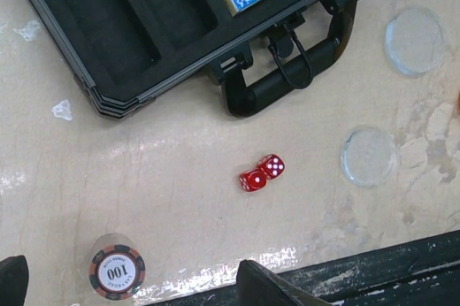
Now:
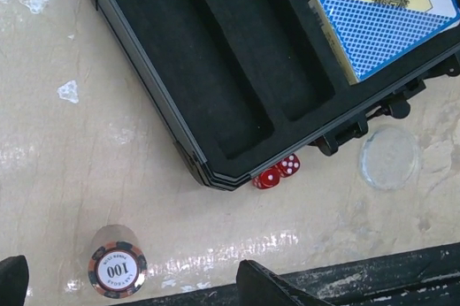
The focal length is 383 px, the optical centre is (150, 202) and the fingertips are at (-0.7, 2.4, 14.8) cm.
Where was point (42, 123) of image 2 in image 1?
[39, 140]
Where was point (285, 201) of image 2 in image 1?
[273, 202]
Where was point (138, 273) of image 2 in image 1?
[137, 274]
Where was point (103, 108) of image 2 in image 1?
[94, 123]
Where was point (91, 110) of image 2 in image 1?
[84, 126]
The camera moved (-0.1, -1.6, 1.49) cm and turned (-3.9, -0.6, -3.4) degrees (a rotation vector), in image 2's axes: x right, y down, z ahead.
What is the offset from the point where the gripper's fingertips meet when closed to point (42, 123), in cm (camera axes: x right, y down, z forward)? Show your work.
In image 1: (39, 140)
Lens distortion: small
With the camera's turn undone = (39, 140) rotated by (3.9, 0.6, 3.4) degrees = (46, 107)
Parallax in y = 107 - 123 = -16 px
Pixels from centre = 107 - 202 = -95 px
Depth = (focal length × move down - pixels from centre × move ahead) / parallax = (383 × (-1.6) - (-95) × 1.49) / (-16) = (-612.8 - (-141.55)) / (-16) = -471.25 / (-16) = 29.5 cm
Right of the camera = (x - centre x) × depth / focal length = (42 - 150) × 29.5 / 383 = -8.3 cm
Down from the camera = (y - centre y) × depth / focal length = (123 - 202) × 29.5 / 383 = -6.1 cm
Offset = (right, down, depth) - fingertips = (-8.3, -6.1, 29.5) - (-0.7, 2.4, 14.8) = (-7.6, -8.5, 14.7) cm
Between the fingers? no
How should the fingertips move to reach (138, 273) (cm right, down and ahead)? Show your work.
In image 1: (137, 274)
Lens distortion: small
With the camera's turn undone = (137, 274) rotated by (3.9, 0.6, 3.4) degrees = (138, 247)
Parallax in y = 247 - 273 = -26 px
Pixels from centre = 247 - 202 = 45 px
Depth = (focal length × move down - pixels from centre × move ahead) / parallax = (383 × (-1.6) - 45 × 1.49) / (-26) = (-612.8 - 67.05) / (-26) = -679.85 / (-26) = 26.1 cm
Right of the camera = (x - centre x) × depth / focal length = (138 - 150) × 26.1 / 383 = -0.8 cm
Down from the camera = (y - centre y) × depth / focal length = (273 - 202) × 26.1 / 383 = 4.8 cm
Offset = (right, down, depth) - fingertips = (-0.8, 4.8, 26.1) - (-0.7, 2.4, 14.8) = (-0.1, 2.4, 11.3) cm
Between the fingers? no
